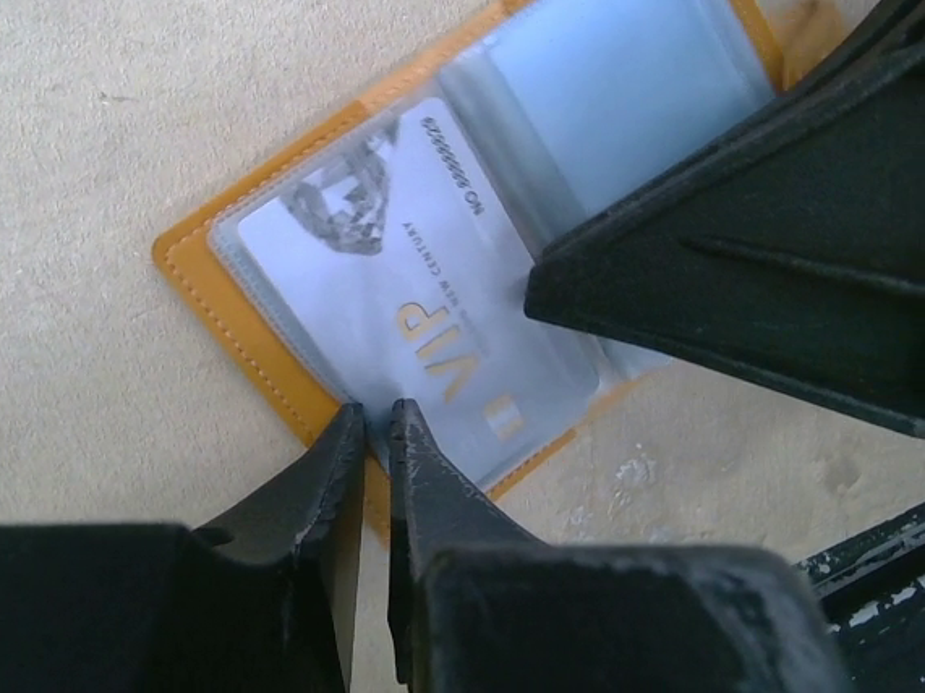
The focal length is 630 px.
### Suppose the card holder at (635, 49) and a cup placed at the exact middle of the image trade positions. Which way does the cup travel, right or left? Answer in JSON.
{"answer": "right"}

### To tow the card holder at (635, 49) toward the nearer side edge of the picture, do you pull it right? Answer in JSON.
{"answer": "yes"}

